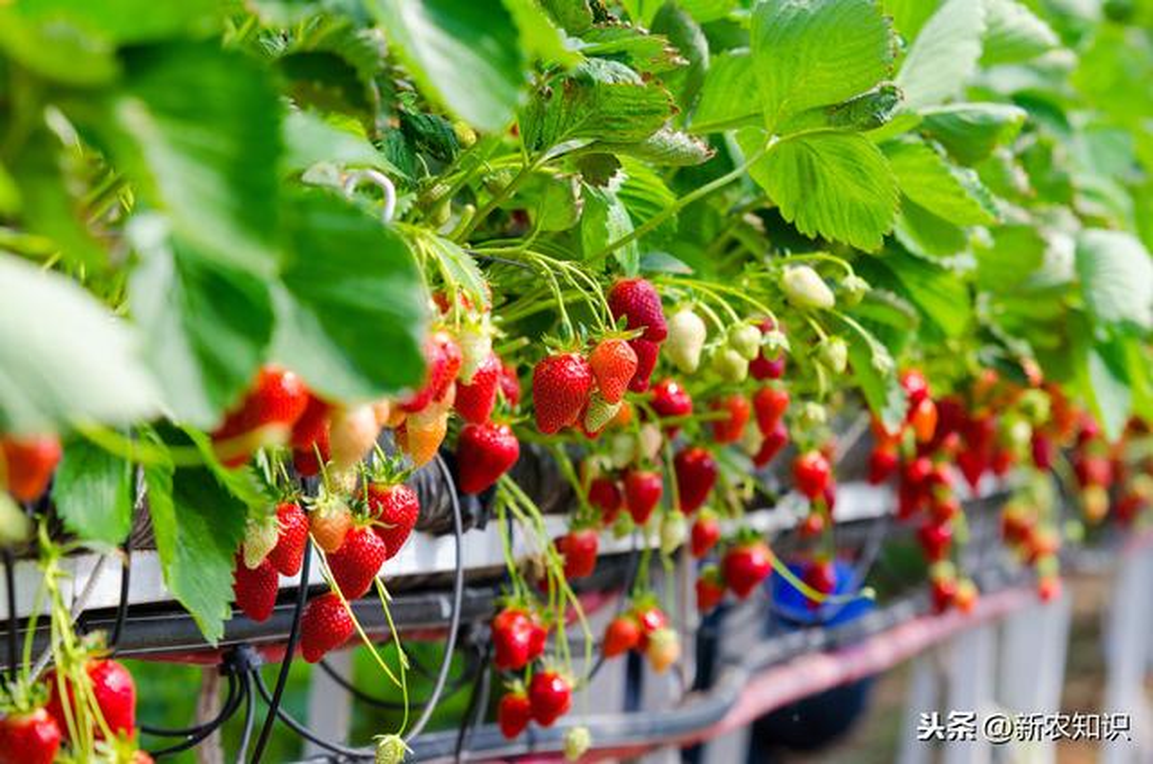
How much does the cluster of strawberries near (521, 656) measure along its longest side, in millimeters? 70 millimeters
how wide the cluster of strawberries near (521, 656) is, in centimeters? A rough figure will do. 4 centimeters
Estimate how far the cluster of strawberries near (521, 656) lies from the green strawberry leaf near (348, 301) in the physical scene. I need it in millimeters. 491 millimeters
